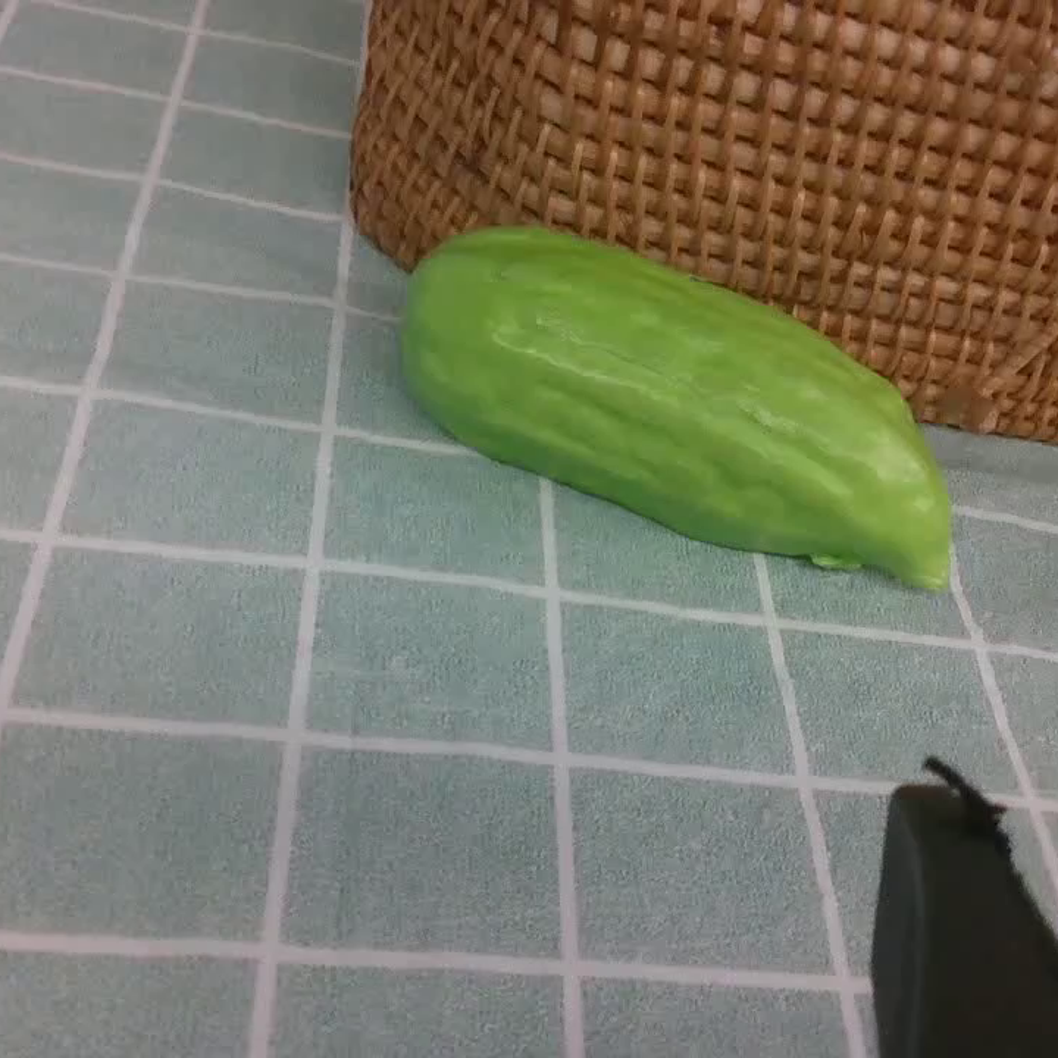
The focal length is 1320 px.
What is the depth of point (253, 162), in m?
0.368
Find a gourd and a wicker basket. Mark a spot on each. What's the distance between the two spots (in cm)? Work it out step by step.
Gourd: at (669, 397), depth: about 27.5 cm
Wicker basket: at (880, 193), depth: about 27.9 cm
Gap in the image plane: about 6.2 cm
Depth gap = 27.9 - 27.5 = 0.4 cm
Straight-line distance = sqrt(gap in the image plane^2 + depth gap^2) = sqrt(6.2^2 + 0.4^2) = 6.2 cm
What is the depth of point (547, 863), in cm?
23.9
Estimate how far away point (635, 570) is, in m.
0.296
